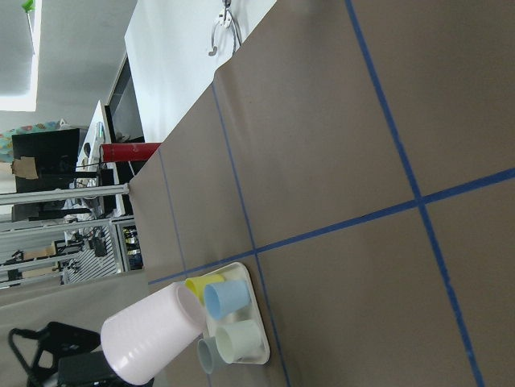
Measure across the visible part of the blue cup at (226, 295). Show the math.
True size ≈ 6.2 cm
Endpoints: (222, 282), (231, 312)
Size in pixels = √((231 − 222)² + (312 − 282)²) = 31 px
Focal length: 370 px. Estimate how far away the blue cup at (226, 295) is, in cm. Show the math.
Depth = focal length × true size ÷ size in pixels = 370 × 6.2 ÷ 31 = 74.0 cm
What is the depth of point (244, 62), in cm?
74.2
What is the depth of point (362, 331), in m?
0.561
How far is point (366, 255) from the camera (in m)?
0.541
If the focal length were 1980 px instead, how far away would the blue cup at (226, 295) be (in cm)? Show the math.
Depth = focal length × true size ÷ size in pixels = 1980 × 6.2 ÷ 31 = 396.0 cm
